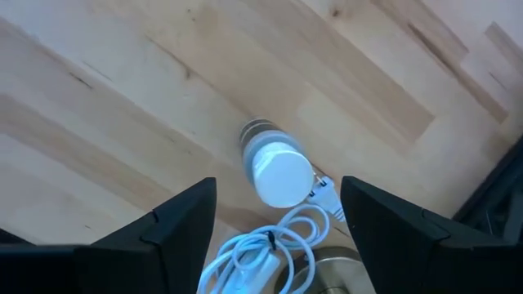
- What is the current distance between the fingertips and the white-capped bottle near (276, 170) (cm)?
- 1.2 cm
